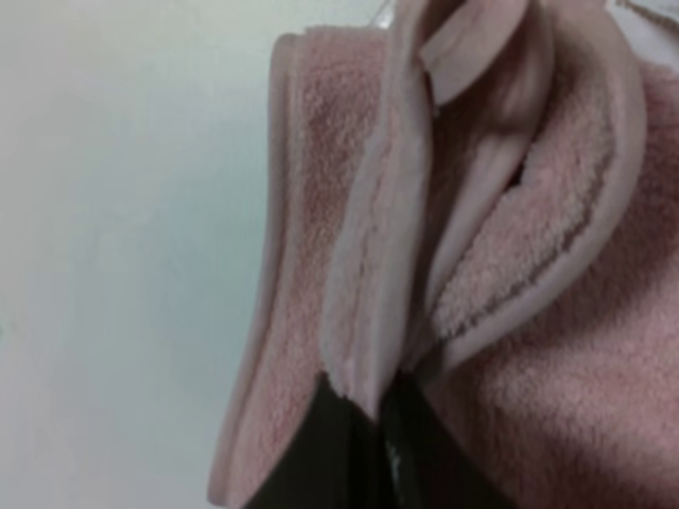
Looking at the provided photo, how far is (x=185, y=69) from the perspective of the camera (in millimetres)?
210

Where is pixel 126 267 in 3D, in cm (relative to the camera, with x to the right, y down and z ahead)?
(-7.5, 0.4, 22.5)

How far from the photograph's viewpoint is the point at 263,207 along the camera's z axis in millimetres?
208

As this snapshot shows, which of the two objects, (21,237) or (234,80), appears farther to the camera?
(21,237)

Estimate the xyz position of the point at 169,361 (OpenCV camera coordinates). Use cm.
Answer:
(-6.0, 3.7, 22.5)

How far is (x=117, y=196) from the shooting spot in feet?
0.732

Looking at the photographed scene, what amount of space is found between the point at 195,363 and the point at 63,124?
3.73 inches

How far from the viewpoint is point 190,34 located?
0.684 ft

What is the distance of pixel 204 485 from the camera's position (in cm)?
22.6

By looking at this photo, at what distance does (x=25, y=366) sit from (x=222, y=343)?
0.270 feet

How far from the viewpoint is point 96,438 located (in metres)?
0.237

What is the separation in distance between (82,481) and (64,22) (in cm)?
16.4

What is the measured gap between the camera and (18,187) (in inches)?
9.24

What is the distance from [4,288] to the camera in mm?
242

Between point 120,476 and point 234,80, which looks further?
point 120,476

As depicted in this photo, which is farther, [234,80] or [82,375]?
[82,375]

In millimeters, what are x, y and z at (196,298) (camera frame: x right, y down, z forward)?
(-49, 15, 219)

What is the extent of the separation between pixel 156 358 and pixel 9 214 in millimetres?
77

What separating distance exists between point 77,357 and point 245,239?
0.263ft

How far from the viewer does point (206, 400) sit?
0.222 meters

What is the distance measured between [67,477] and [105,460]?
0.019 meters
